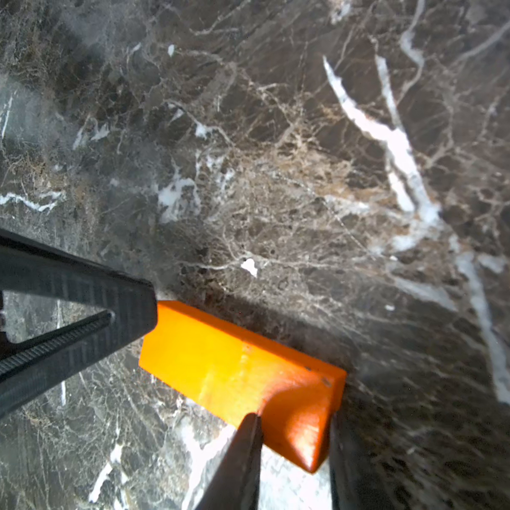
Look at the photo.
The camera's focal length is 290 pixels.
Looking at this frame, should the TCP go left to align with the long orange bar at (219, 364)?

Yes.

